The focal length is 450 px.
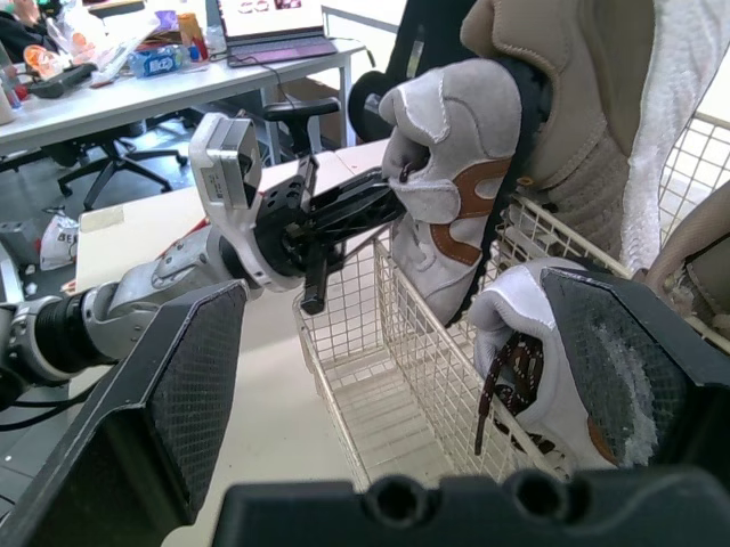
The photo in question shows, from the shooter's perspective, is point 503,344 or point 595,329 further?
point 503,344

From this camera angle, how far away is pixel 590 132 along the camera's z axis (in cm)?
21.7

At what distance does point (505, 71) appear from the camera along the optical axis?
0.205 m

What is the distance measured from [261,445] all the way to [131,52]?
1.464m

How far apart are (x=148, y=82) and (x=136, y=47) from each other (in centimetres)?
19.3

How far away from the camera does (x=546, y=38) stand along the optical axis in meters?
0.202

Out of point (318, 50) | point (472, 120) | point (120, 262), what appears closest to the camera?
point (472, 120)

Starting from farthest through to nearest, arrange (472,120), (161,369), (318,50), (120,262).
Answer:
(318,50), (120,262), (472,120), (161,369)

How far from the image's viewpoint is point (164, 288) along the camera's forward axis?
0.978 ft

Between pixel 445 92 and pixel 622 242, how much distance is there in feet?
0.476

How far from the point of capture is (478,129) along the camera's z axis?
0.674 ft

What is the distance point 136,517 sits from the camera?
2.44 inches

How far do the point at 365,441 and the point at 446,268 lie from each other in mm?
175

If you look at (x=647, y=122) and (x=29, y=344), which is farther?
(x=29, y=344)

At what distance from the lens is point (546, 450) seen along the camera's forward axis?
205 mm

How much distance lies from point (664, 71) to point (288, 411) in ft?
1.117

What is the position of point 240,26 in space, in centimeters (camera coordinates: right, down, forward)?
(-41.8, -79.8, 143.2)

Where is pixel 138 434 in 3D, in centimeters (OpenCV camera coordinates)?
(-3.2, 2.2, 6.1)

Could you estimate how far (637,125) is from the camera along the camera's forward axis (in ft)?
0.738

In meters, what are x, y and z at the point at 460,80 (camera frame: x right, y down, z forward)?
(0.042, -0.088, 0.203)

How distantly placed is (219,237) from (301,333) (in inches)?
3.34

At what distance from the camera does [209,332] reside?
0.081 m

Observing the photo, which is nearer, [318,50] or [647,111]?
[647,111]
